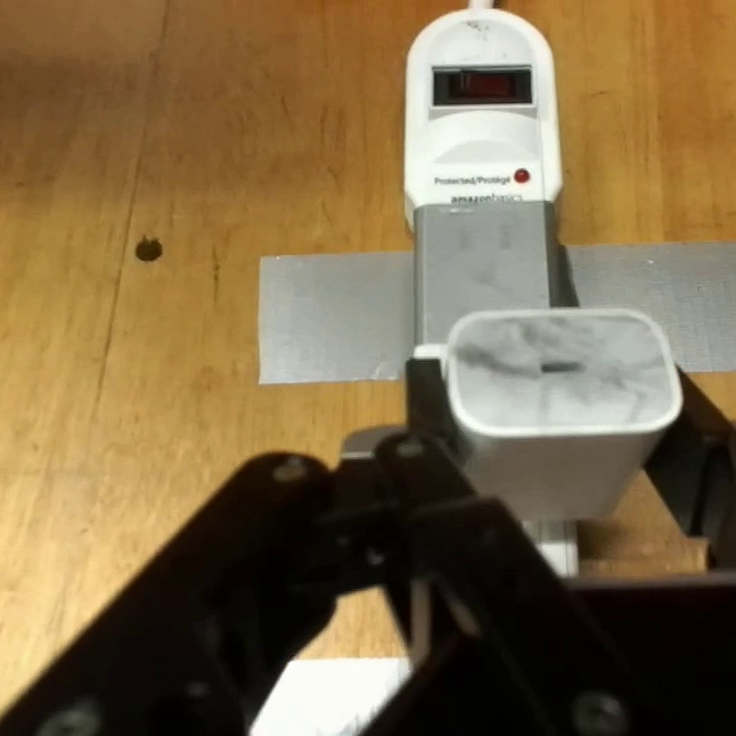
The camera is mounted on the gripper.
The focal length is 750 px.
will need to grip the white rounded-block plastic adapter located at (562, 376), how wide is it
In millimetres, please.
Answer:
42 millimetres.
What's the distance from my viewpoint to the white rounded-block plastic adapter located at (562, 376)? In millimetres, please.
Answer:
142 millimetres.
